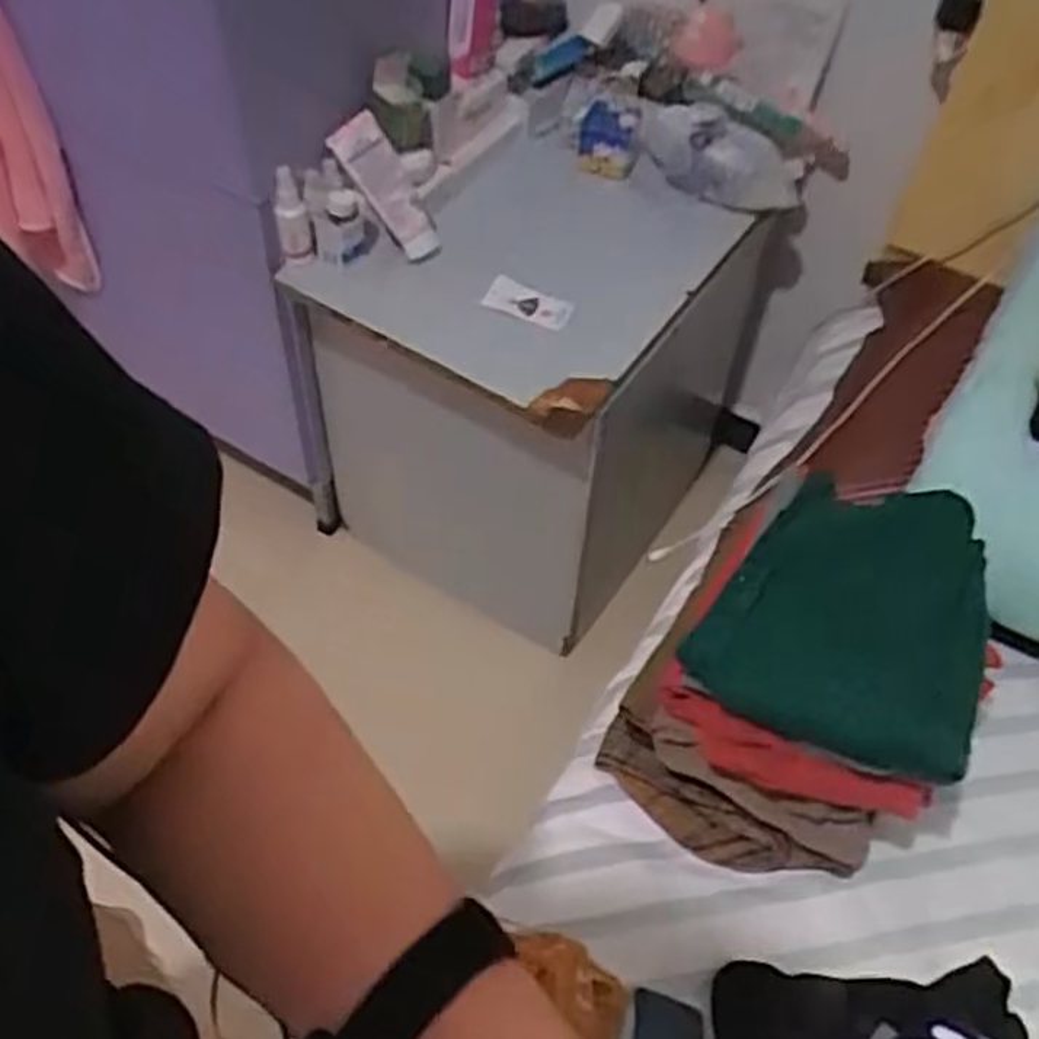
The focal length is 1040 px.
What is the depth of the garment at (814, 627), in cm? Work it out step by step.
Edges: (682, 641), (987, 639)
Actual size ≈ 23.2 cm
Size in pixels = √((987 − 682)² + (641 − 639)²) = 305 px
Distance from the camera = focal length × actual size ÷ size in pixels = 1040 × 23.2 ÷ 305 = 79.1 cm
